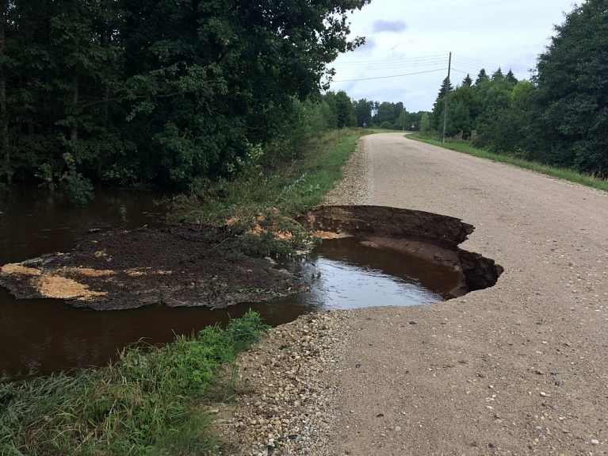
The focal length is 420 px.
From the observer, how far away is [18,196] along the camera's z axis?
42.9 feet

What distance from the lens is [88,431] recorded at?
292 centimetres

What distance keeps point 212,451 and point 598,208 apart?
11068 mm

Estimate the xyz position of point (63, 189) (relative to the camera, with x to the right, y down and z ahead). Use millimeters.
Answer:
(-8265, -1310, 14328)

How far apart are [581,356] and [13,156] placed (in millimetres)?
15639

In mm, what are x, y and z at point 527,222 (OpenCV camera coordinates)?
(4868, -122, 9058)

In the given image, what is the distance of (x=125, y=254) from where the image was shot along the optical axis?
307 inches

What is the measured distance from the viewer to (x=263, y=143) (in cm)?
1579

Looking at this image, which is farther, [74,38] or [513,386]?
[74,38]

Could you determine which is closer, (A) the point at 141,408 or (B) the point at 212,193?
(A) the point at 141,408

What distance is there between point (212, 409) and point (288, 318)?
2544mm

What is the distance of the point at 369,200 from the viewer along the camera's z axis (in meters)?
11.5

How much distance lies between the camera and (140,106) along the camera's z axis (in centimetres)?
1221

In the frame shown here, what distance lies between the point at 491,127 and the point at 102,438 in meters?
32.2

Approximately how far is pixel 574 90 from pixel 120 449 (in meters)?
24.0

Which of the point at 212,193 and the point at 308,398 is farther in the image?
the point at 212,193

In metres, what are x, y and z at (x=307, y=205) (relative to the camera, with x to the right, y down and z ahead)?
(0.10, -0.57, 10.70)

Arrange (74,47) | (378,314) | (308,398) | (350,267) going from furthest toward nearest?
(74,47) → (350,267) → (378,314) → (308,398)

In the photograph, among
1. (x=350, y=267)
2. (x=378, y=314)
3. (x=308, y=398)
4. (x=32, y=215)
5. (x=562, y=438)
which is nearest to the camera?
(x=562, y=438)

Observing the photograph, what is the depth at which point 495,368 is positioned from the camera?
388 centimetres

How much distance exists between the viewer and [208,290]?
257 inches

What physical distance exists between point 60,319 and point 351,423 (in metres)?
4.26

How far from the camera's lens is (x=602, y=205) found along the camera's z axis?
10.8m
